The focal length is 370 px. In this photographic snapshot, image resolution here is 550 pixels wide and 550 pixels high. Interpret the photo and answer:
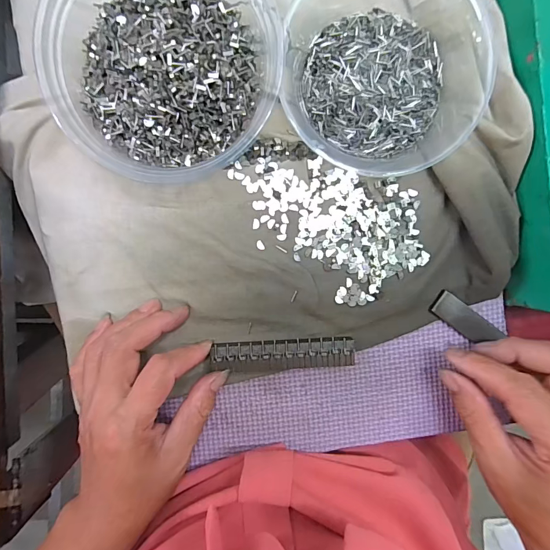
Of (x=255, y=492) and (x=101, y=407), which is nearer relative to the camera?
(x=101, y=407)

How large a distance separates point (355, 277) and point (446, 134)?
0.351 ft

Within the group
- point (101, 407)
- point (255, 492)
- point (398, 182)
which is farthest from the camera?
point (398, 182)

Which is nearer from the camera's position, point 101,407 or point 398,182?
point 101,407

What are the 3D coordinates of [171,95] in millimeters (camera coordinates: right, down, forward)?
(-59, -101, 202)

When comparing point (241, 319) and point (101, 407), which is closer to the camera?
point (101, 407)

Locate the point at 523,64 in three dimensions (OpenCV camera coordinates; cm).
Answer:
(14.8, -12.5, 21.9)

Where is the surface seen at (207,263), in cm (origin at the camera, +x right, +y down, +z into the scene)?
(-4.6, -0.8, 24.8)

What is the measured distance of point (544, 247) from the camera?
0.734ft

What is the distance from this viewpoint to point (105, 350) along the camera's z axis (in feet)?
0.708

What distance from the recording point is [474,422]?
0.225 meters

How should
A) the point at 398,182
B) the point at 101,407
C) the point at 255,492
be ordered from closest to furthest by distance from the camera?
the point at 101,407, the point at 255,492, the point at 398,182

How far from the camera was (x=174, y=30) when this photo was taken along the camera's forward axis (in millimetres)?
200

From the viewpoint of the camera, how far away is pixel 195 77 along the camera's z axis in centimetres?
20.4

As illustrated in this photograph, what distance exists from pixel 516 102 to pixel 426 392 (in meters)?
0.196

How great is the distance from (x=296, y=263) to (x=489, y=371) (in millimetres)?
130

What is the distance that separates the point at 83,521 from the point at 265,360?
139 mm

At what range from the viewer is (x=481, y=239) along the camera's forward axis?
0.234 m

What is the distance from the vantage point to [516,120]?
0.725 feet

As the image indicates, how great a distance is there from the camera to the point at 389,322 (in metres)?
0.257

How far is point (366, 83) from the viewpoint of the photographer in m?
0.230

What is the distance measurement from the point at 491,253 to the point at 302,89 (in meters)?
0.158

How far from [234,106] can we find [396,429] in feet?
0.804
